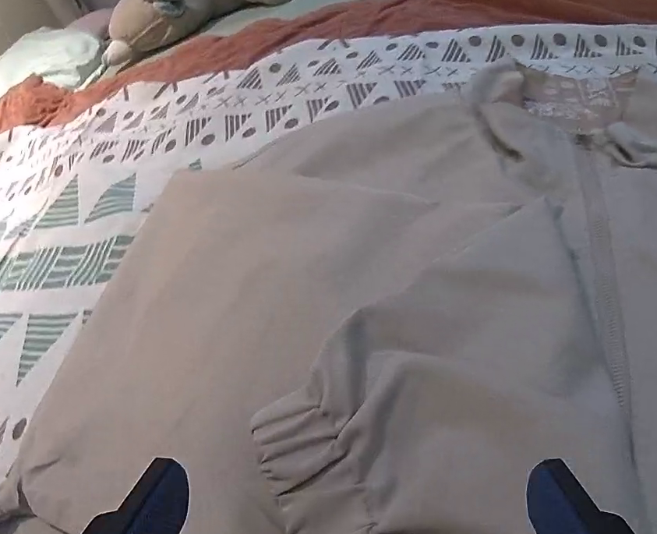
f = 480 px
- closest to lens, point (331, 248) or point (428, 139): point (331, 248)
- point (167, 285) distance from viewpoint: 36 cm
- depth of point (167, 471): 10 cm
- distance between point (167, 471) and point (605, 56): 58 cm
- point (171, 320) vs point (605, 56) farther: point (605, 56)
